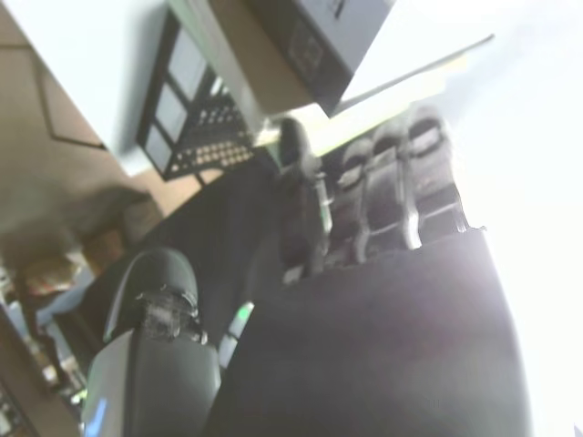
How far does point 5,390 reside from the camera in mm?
1498

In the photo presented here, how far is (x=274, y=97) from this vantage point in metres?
0.146

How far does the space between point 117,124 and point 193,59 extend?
7.01 inches

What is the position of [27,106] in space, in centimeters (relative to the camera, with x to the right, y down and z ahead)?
(-82.5, -36.6, 84.7)

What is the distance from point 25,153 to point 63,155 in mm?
125

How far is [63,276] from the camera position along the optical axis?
179.0 cm

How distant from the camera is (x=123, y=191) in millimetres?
1608

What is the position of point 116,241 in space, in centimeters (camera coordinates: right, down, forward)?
(-126.6, 6.4, 193.8)

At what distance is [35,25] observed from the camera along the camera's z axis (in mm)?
248

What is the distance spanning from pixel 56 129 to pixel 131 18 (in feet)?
3.199

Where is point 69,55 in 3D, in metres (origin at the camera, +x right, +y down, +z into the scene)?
(-0.240, -0.175, 0.290)

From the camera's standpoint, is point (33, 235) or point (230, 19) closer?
point (230, 19)

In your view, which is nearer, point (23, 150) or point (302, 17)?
point (302, 17)

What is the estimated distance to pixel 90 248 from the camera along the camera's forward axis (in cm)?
189.6

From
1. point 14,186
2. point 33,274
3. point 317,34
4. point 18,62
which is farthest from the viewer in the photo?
point 33,274

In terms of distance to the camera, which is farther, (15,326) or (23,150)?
(15,326)

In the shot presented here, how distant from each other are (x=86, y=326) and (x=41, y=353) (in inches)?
62.29

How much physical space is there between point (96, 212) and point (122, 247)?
37.8cm

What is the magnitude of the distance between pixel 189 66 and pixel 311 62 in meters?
0.255

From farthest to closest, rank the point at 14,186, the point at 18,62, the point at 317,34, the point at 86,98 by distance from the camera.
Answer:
the point at 14,186 > the point at 18,62 > the point at 86,98 > the point at 317,34

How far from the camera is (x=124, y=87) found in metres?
0.367

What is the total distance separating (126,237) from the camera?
1.942 metres

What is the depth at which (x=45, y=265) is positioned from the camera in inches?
69.50
